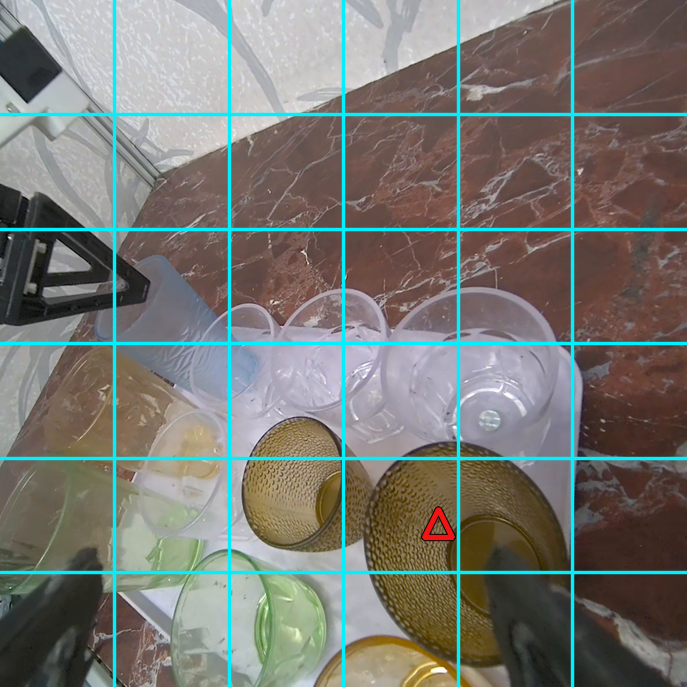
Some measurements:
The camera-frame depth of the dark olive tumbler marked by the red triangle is 22.7 cm.
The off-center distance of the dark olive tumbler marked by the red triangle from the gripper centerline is 9.0 cm right.
